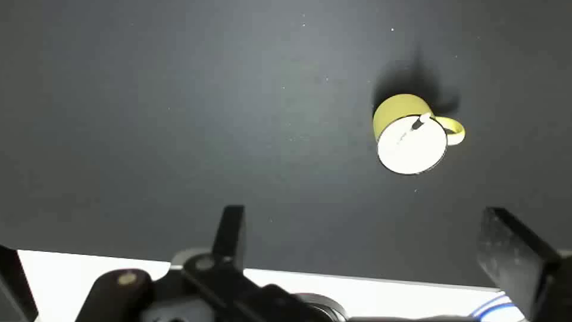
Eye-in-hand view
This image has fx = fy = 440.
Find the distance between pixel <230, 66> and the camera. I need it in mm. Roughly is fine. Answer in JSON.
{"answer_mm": 641}

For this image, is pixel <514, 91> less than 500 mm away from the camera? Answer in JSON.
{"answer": false}

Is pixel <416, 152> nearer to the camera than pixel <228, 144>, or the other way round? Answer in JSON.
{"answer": "pixel <416, 152>"}

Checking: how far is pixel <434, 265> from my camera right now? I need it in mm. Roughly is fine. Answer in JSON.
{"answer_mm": 843}

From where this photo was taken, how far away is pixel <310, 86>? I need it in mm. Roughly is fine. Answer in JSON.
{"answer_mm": 652}

